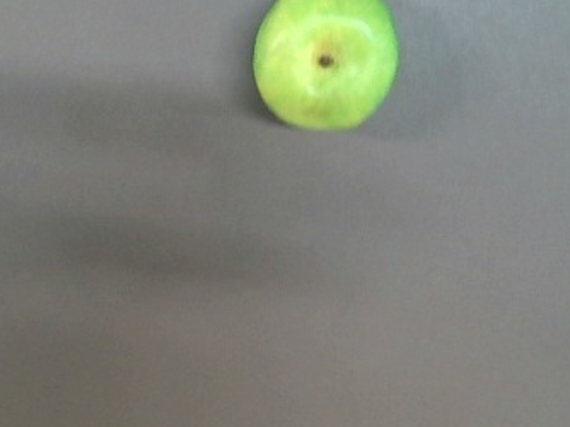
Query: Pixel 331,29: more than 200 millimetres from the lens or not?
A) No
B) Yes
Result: B) Yes
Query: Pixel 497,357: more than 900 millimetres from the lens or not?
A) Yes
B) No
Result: B) No
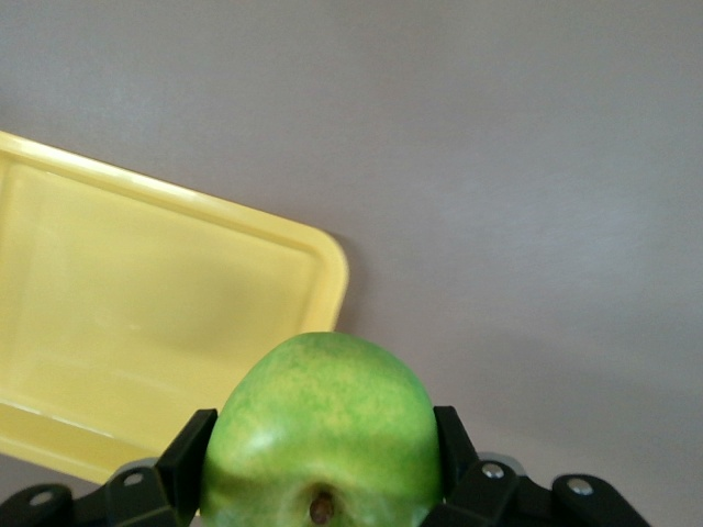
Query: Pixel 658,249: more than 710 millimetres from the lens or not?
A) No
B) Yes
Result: A) No
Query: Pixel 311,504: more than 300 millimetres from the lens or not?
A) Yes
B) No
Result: B) No
